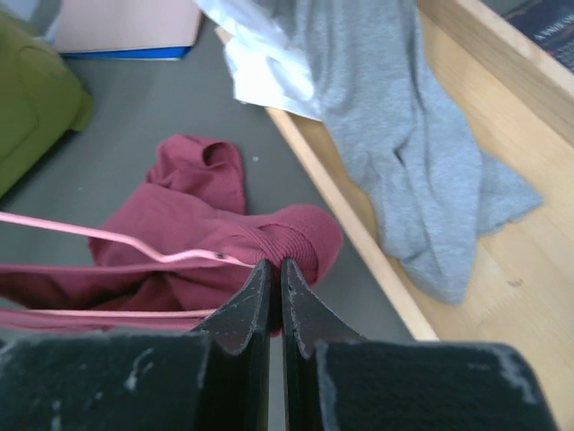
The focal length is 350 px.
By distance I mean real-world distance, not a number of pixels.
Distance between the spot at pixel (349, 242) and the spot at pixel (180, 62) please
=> The estimated distance from the spot at pixel (180, 62) to the spot at pixel (349, 242) is 37.9 centimeters.
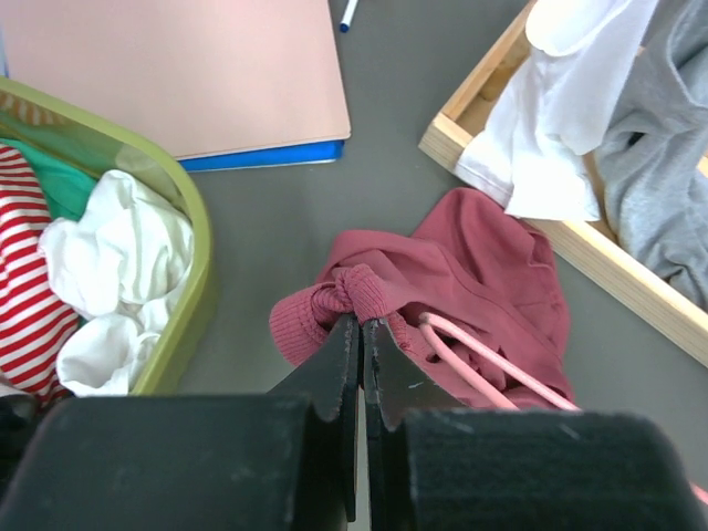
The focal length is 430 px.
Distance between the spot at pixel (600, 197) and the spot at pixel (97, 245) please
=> The estimated distance from the spot at pixel (97, 245) to the spot at pixel (600, 197) is 45.5 centimeters.
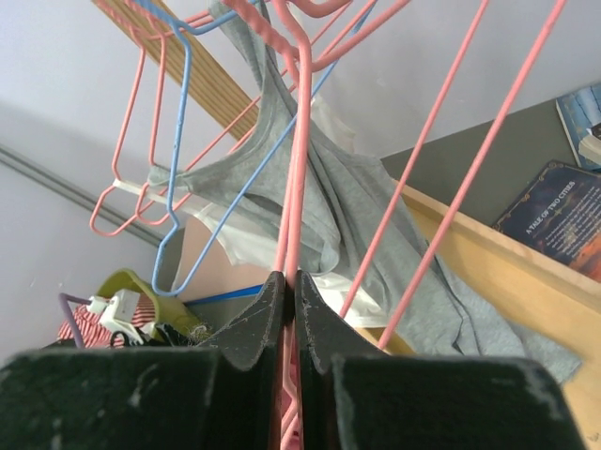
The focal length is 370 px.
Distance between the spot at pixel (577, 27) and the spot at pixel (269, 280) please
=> The estimated distance from the spot at pixel (269, 280) to the spot at pixel (577, 27) is 63.0 centimeters.
